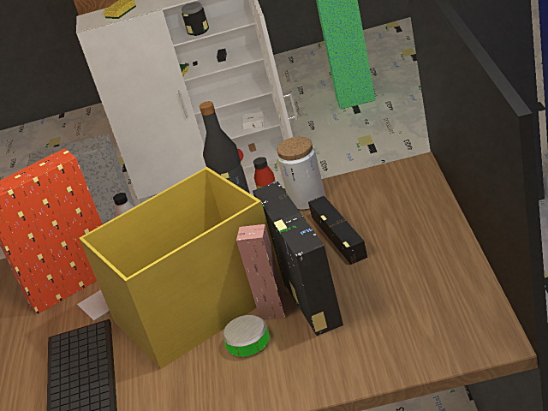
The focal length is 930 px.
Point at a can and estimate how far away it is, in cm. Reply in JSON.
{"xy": [246, 336], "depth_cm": 173.6}
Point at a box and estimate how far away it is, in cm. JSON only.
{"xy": [47, 229], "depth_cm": 193.0}
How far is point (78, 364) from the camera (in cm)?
180.4
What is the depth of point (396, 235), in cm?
194.5
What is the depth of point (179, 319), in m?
1.747
